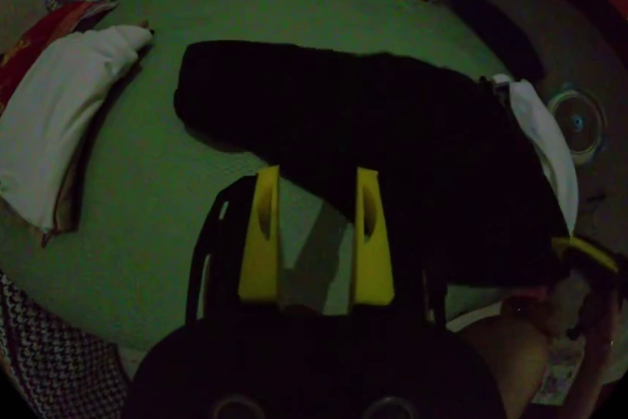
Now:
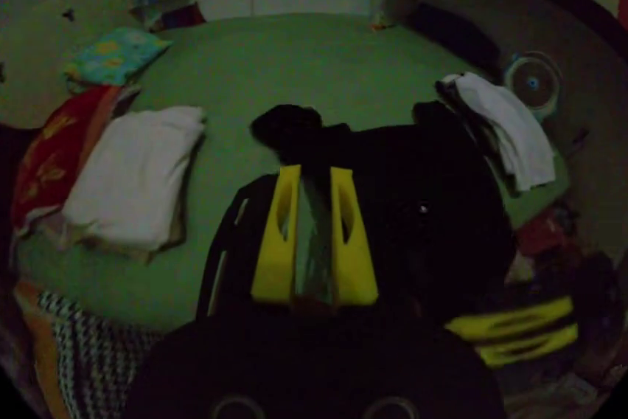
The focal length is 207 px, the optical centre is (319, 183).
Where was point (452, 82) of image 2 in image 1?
[505, 85]
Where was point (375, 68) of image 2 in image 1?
[408, 34]
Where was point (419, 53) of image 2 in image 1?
[460, 38]
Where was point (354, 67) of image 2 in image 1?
[381, 23]
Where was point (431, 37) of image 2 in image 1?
[474, 29]
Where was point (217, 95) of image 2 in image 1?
[185, 17]
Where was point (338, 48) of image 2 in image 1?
out of view
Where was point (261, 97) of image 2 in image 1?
[239, 26]
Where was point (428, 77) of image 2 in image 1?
[469, 67]
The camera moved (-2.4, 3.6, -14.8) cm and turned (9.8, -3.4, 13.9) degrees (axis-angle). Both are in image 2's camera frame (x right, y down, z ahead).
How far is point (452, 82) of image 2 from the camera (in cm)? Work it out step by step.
In image 1: (505, 85)
Lens distortion: too large to triangulate
Depth ≈ 44.6 cm
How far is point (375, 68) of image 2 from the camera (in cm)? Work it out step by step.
In image 1: (408, 34)
Lens distortion: too large to triangulate
Depth ≈ 57.9 cm
